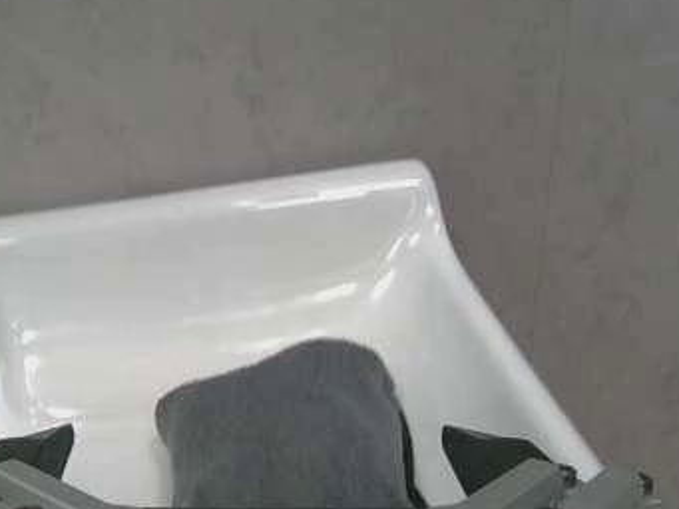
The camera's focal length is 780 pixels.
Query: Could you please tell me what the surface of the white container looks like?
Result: Smooth and glossy
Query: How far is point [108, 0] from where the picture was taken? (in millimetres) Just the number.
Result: 329
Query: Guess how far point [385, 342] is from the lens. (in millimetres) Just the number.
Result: 359
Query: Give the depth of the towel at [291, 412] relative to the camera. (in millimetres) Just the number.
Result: 272
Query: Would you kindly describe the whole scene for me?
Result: A glossy white container with raised sides sits on a grey, faintly mottled surface. Inside it is a dark grey, soft-looking item that resembles a folded cloth. The two dark-tipped fingers of a gripper are visible at the bottom left and bottom right.
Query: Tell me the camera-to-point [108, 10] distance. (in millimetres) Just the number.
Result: 331
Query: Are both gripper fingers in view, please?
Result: Yes, both are partly visible.
